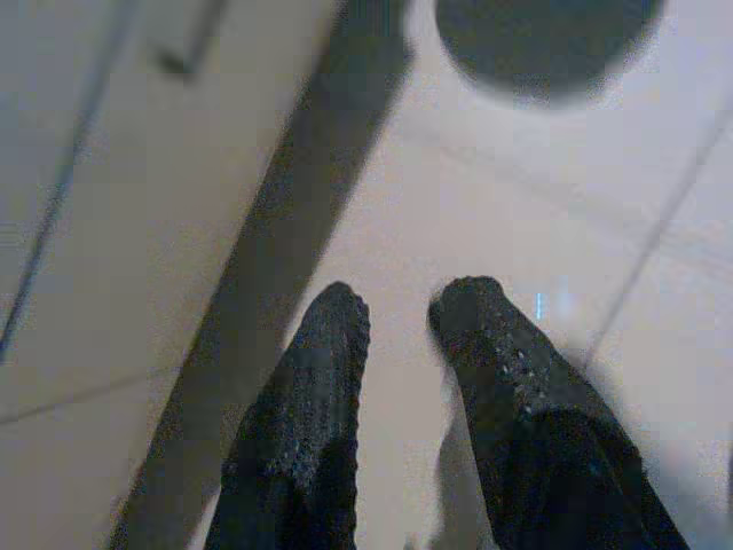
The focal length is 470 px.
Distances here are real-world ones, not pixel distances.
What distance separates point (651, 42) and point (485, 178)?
23.8 cm

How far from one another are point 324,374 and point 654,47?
2.097 feet

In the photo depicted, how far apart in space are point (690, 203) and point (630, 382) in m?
0.223

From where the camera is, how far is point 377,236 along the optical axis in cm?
63.8

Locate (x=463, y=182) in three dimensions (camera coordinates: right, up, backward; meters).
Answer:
(0.120, 0.118, -0.603)

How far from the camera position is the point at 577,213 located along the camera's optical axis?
571 mm

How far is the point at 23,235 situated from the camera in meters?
0.306

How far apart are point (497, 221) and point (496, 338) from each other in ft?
1.783

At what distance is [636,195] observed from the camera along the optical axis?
556mm

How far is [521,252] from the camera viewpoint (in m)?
0.590

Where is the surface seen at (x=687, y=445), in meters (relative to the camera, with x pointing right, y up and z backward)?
(0.376, -0.203, -0.550)

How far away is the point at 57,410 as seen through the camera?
0.441 meters

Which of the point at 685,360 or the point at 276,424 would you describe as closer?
the point at 276,424

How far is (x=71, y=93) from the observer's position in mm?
285

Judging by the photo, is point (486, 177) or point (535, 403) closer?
point (535, 403)

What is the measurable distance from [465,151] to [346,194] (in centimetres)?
16.8

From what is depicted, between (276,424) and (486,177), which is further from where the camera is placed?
(486,177)

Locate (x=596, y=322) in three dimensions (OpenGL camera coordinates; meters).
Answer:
(0.278, -0.060, -0.573)

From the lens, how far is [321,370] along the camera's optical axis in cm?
7.2

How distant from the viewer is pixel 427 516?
0.627m

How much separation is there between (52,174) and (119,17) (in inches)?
4.27
